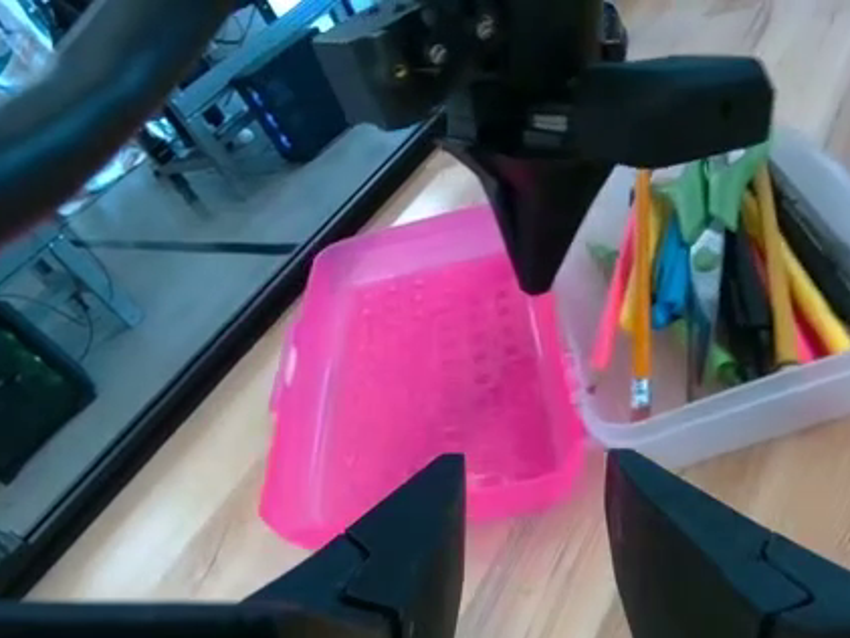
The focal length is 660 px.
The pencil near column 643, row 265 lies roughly eight inches from the fingertips.
